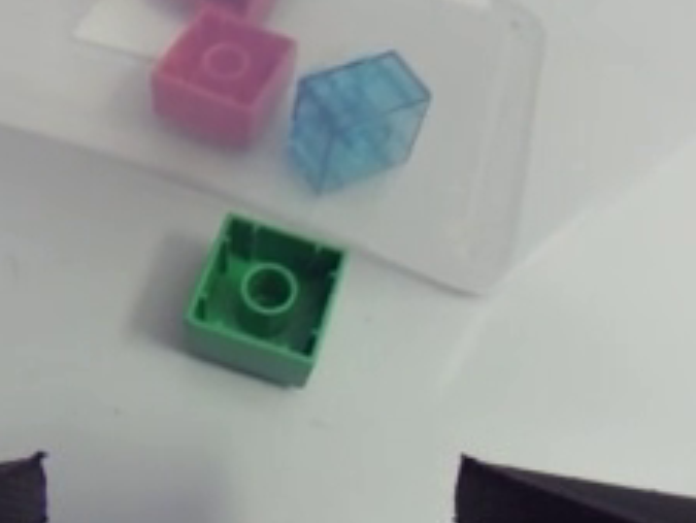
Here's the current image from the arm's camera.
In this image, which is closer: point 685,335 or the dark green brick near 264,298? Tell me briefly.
The dark green brick near 264,298 sits closer.
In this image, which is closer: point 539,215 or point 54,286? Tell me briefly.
Point 54,286 sits closer.
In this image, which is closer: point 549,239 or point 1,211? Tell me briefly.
Point 1,211 sits closer.
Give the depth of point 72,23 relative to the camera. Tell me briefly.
That's 8.8 inches.
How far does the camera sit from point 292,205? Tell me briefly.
Maybe 8.0 inches.
